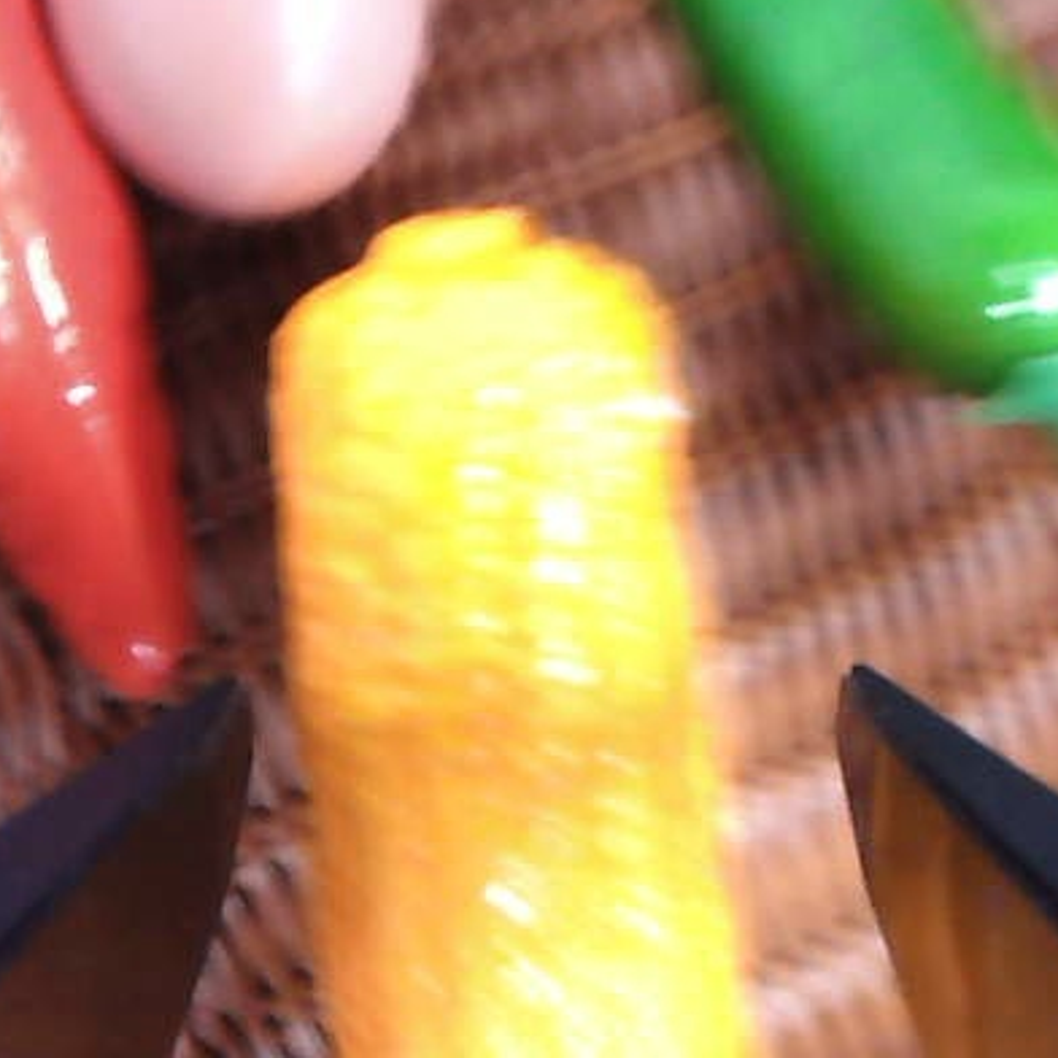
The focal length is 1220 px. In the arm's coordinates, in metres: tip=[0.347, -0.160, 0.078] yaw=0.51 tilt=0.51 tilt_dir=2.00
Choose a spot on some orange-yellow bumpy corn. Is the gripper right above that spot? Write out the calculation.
Orange-yellow bumpy corn: pixel (506, 657)
Spot straight below the gripper: (559, 706)
Gap right in the picture ~ -0.005 m
Gap up in the picture ~ 0.005 m
Picture right, in the arm's axes = (cos(yaw), sin(yaw)) = (cos(0.51), sin(0.51)) = (0.873, 0.488)
Picture up, in the arm's axes = (-sin(yaw), cos(yaw)) = (-0.488, 0.873)
Move = gap right * picture right + gap up * picture up = -0.005 * (0.873, 0.488) + 0.005 * (-0.488, 0.873) = (-0.007, 0.002) m
Goal = tip + move = (0.347, -0.160) + (-0.007, 0.002) = (0.340, -0.158) m
Distance to move = sqrt((-0.007)**2 + 0.002**2) = 0.007 m
Lined up (within 0.02 m)? 0.007 < 0.02, so yes
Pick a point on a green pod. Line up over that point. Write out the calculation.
Green pod: pixel (881, 117)
Spot straight below the gripper: (559, 706)
Gap right in the picture ~ 0.039 m
Gap up in the picture ~ 0.065 m
Picture right, in the arm's axes = (cos(yaw), sin(yaw)) = (cos(0.51), sin(0.51)) = (0.873, 0.488)
Picture up, in the arm's axes = (-sin(yaw), cos(yaw)) = (-0.488, 0.873)
Move = gap right * picture right + gap up * picture up = 0.039 * (0.873, 0.488) + 0.065 * (-0.488, 0.873) = (0.002, 0.076) m
Goal = tip + move = (0.347, -0.160) + (0.002, 0.076) = (0.349, -0.084) m
Distance to move = sqrt(0.002**2 + 0.076**2) = 0.076 m
Already lined up (within 0.02 m)? 0.076 >= 0.02, so no
